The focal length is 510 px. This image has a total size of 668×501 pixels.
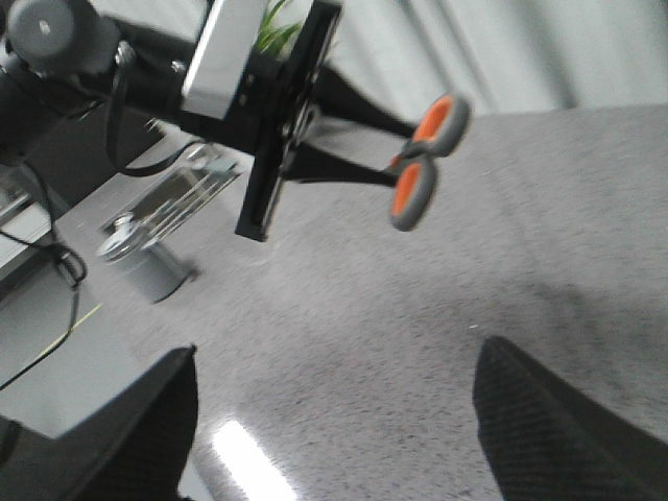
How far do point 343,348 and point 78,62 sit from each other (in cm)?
35.7

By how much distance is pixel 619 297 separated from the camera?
41.0 centimetres

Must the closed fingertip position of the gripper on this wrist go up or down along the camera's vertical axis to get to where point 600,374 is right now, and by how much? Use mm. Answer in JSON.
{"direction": "down", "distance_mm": 65}

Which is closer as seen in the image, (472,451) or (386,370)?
(472,451)

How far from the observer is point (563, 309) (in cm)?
42.9

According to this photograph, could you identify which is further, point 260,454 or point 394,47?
point 394,47

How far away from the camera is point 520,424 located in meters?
0.091

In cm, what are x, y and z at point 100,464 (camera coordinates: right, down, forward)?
(-3.2, 3.1, 7.0)

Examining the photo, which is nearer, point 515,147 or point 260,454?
point 260,454

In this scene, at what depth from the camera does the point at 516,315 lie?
45.1 centimetres

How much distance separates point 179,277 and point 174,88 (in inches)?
25.68

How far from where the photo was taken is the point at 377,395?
0.463m

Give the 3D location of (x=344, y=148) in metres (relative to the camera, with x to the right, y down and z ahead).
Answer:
(0.014, -0.180, 1.012)

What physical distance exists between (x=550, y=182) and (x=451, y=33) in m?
0.291

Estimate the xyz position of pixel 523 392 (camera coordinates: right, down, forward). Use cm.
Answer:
(3.2, 2.6, 8.9)

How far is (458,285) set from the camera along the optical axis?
520 millimetres

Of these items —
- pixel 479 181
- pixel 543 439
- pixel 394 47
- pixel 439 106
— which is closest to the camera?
pixel 543 439

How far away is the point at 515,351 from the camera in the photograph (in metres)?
0.103

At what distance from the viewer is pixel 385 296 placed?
22.33 inches

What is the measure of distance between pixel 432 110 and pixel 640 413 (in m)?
0.239

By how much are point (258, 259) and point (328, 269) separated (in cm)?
18.3

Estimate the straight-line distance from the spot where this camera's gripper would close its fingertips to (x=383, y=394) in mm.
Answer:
362

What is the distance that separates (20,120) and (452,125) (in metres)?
0.266

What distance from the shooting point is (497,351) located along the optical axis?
0.103m

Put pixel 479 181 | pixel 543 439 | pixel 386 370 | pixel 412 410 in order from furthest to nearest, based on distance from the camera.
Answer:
pixel 479 181 → pixel 386 370 → pixel 412 410 → pixel 543 439

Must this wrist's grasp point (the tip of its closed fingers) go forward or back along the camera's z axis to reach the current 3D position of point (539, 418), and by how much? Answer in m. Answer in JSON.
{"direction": "back", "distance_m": 0.034}

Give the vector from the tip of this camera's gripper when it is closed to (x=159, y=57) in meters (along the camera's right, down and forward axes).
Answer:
(-0.108, -0.140, 0.190)
